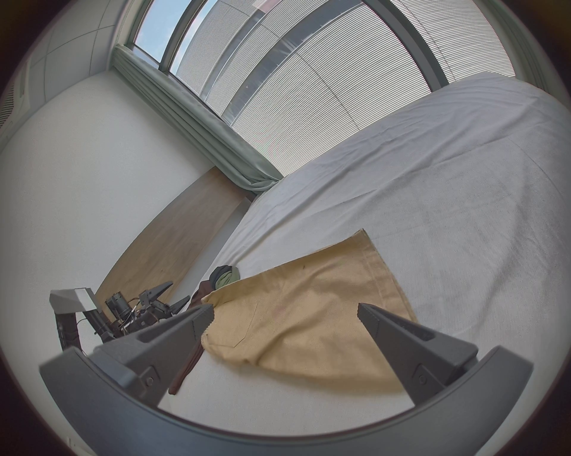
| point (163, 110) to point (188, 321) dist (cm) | 168 |
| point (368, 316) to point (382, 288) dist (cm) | 12 |
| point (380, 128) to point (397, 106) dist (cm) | 39 |
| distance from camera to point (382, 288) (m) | 0.17 |
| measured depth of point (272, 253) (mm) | 478 |
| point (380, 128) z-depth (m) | 0.56 |
